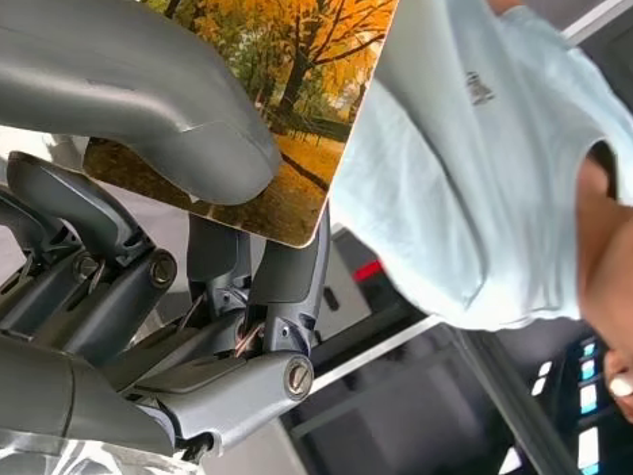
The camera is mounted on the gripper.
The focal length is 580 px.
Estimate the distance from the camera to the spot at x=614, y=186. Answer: About 64.9 cm
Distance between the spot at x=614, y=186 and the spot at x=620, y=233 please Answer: About 15.1 cm
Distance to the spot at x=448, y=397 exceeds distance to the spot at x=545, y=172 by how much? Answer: About 306.7 cm
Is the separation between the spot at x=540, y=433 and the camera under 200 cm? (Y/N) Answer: N
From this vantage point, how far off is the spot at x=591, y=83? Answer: About 71.1 cm
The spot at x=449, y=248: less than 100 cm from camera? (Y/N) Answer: Y
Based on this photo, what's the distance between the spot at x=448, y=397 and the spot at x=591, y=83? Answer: About 317.0 cm
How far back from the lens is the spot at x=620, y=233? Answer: About 51.9 cm
